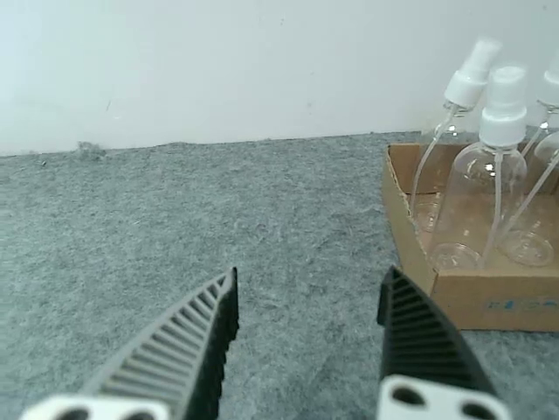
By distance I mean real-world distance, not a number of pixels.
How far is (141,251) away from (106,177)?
14.0cm

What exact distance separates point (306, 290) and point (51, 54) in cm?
36.2

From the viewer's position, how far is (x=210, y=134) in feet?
1.554

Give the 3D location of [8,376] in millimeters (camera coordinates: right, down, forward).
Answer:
(-167, 102, 243)

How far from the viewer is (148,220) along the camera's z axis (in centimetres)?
36.1

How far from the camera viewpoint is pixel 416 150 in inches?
13.42

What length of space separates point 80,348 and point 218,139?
0.288 meters

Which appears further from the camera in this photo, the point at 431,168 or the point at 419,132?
the point at 419,132

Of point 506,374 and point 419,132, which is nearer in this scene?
point 506,374

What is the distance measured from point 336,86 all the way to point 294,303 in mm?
272

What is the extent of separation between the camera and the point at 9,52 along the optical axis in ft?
1.342

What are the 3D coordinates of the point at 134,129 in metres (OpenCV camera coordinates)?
(-0.169, -0.096, 0.466)

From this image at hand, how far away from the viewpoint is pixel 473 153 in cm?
24.4

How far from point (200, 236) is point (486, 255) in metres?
0.231

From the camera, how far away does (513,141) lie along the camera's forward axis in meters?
0.225

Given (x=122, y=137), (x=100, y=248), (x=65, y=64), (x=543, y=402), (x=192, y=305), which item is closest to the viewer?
(x=192, y=305)

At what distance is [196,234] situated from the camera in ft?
1.128

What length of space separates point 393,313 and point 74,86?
1.467ft

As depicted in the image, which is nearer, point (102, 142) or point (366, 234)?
point (366, 234)

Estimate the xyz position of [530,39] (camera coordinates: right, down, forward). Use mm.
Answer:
(274, -186, 426)

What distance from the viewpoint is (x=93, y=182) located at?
41.9cm

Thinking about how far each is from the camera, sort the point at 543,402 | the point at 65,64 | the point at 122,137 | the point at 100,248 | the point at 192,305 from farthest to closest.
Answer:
the point at 122,137 > the point at 65,64 > the point at 100,248 > the point at 543,402 > the point at 192,305

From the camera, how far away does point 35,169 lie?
17.54 inches
